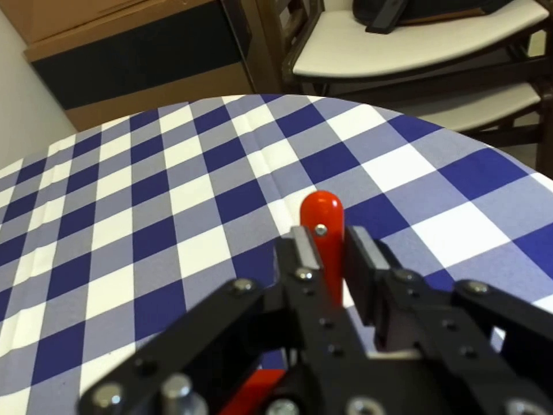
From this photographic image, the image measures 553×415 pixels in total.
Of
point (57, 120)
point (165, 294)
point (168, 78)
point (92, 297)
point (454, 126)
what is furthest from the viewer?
point (57, 120)

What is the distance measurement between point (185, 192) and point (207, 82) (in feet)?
2.428

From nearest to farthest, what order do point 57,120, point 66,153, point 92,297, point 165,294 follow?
point 165,294 → point 92,297 → point 66,153 → point 57,120

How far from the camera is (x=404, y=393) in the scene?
82 millimetres

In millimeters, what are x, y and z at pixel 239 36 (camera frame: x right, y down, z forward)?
(-87, -401, 987)

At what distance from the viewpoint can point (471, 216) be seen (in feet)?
0.970

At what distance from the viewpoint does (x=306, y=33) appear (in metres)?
0.954

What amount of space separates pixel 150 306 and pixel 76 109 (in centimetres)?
106.4

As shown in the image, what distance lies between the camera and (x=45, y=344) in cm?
33.4

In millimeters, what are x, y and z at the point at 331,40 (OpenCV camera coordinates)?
(119, -364, 932)

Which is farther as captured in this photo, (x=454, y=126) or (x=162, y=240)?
(x=454, y=126)

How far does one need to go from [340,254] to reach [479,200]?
0.179 metres

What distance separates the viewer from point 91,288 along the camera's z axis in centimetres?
36.4

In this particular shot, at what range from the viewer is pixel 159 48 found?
1034 mm

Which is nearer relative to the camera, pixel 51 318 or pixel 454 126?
pixel 51 318

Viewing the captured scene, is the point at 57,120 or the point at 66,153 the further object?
the point at 57,120

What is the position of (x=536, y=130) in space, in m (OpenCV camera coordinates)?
(0.526, -0.156, 0.897)

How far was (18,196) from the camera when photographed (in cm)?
53.8

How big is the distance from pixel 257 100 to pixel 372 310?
0.409 metres

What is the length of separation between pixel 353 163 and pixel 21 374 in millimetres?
320

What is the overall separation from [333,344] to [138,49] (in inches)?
43.44

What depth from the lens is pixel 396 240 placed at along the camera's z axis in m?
0.301

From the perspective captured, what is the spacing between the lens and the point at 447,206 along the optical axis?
30.7cm
